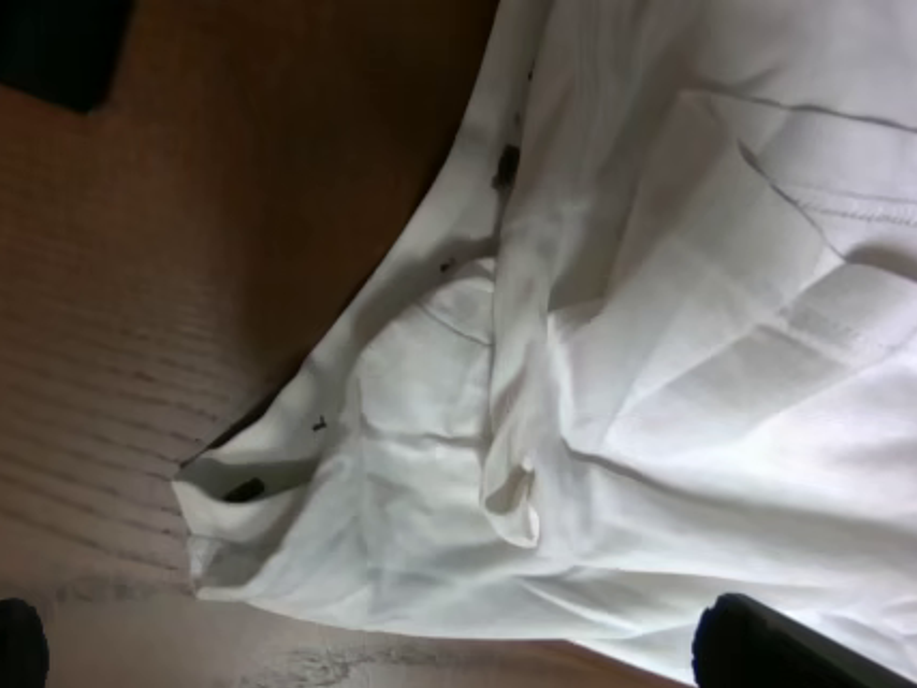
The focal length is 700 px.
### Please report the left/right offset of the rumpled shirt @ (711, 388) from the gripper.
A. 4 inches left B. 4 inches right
B

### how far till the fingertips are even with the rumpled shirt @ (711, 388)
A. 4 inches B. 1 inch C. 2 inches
A

